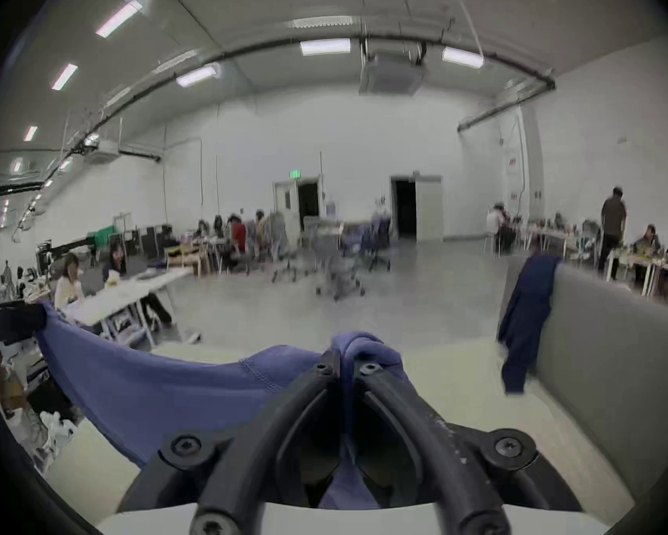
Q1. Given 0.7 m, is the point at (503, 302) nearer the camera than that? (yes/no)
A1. No

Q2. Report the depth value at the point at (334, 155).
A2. About 6.17 m

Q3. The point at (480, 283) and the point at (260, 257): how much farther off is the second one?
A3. About 2.02 m

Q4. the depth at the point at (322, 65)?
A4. About 4.55 m

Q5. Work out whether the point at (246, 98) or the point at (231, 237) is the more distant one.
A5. The point at (246, 98)

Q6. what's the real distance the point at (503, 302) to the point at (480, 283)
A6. About 2.64 m

